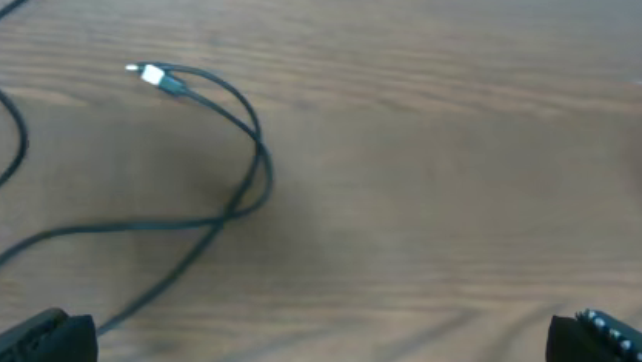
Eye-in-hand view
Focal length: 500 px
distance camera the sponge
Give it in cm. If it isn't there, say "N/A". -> N/A
